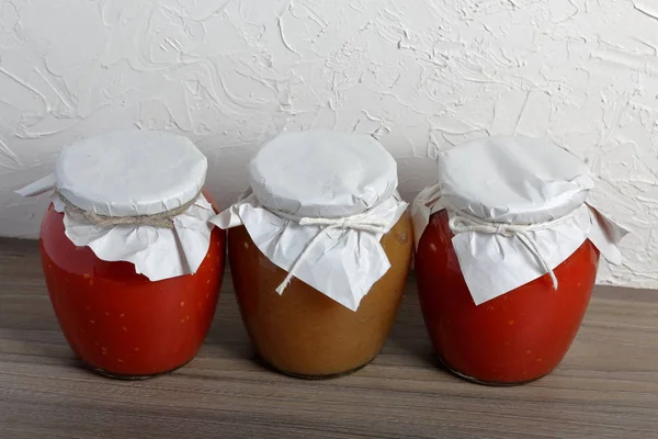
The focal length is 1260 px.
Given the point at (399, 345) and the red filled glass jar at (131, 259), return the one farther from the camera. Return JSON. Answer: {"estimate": "point at (399, 345)"}
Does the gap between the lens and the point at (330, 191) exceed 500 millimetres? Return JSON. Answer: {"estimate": true}
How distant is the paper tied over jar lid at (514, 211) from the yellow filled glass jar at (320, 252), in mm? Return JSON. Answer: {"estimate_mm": 101}
